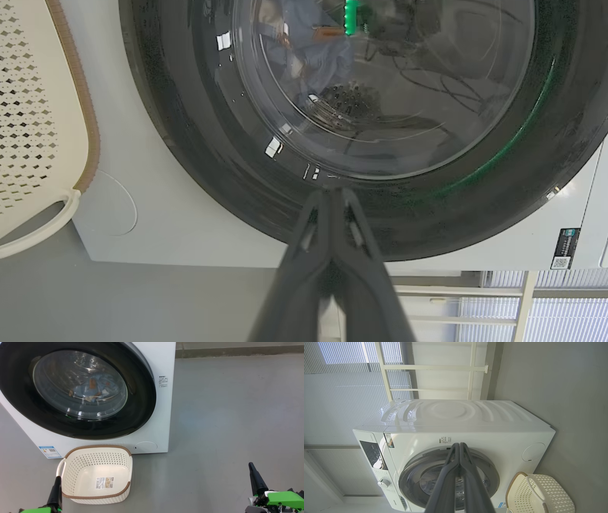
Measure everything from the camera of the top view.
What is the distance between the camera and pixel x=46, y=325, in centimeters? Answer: Close to 53.5 centimeters.
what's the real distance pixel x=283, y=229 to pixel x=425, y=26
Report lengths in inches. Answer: Roughly 10.2 inches.
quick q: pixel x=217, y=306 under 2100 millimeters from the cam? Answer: Yes.
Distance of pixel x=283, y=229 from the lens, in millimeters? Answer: Pixel x=283, y=229 sits about 425 millimeters away.
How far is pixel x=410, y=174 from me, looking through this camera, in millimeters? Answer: That's 390 millimeters.
